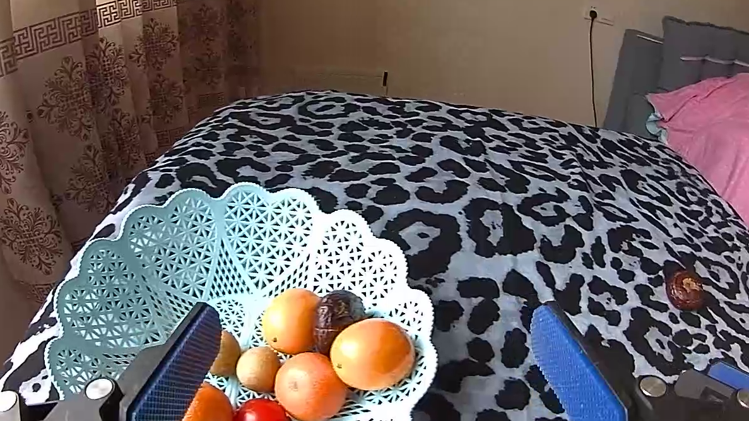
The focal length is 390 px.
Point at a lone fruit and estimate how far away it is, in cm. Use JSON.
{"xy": [686, 290], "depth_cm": 25.7}
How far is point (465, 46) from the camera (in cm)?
158.8
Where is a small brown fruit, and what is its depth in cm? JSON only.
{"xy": [259, 368], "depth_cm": 19.3}
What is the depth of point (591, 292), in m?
0.28
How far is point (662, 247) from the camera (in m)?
0.33
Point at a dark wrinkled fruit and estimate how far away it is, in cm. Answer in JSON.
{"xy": [337, 315], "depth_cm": 20.2}
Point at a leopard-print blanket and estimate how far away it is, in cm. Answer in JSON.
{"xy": [503, 189], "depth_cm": 39.2}
